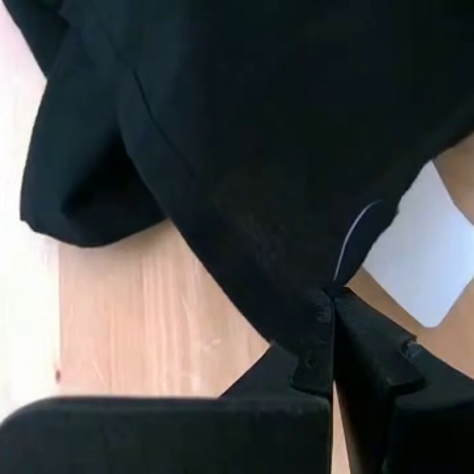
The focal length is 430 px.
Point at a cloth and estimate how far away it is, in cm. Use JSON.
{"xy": [249, 117], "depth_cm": 17.2}
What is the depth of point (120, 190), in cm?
19.6
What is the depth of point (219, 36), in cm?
17.6
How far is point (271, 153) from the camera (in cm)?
16.9
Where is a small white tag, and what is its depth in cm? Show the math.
Location: (431, 252)
Edge pixels: (392, 296), (458, 210)
Size in pixels = sqrt((458 - 392)^2 + (296 - 210)^2) = 108 px
Actual size: about 3.9 cm
Depth = focal length * actual size / size in pixels = 430 * 3.9 / 108 = 15.5 cm
